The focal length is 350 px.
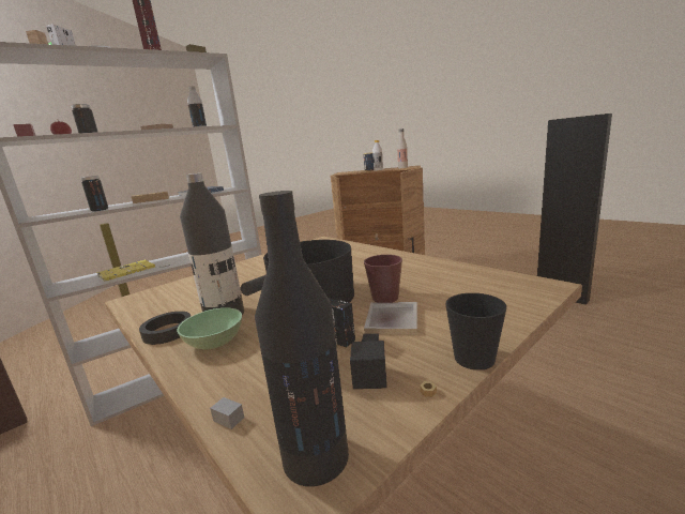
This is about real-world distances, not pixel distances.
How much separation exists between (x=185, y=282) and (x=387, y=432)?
0.810m

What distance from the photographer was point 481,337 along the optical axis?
0.500 meters

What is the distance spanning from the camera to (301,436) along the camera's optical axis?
0.351m

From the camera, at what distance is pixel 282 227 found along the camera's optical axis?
1.024 feet

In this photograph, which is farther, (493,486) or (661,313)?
(661,313)

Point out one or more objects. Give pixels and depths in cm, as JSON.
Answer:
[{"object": "bottle", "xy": [210, 247], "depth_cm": 70.9}, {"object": "cube", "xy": [368, 365], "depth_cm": 49.7}, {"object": "block", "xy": [227, 412], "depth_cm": 45.9}]

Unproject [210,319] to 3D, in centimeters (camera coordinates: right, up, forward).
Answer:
(-26.9, -12.7, 72.1)

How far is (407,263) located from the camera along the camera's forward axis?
3.293ft

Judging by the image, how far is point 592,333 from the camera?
1866 mm

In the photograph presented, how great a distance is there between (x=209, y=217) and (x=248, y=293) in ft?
0.730

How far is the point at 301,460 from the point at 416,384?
0.210m

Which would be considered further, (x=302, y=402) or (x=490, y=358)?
(x=490, y=358)

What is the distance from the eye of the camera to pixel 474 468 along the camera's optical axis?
1184 millimetres

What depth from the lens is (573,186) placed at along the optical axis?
6.699 feet

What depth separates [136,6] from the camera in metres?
1.414

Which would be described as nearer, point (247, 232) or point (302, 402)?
point (302, 402)

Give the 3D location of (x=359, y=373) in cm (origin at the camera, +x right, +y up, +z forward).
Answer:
(2.3, -16.4, 50.2)

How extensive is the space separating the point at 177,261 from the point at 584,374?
1.943m
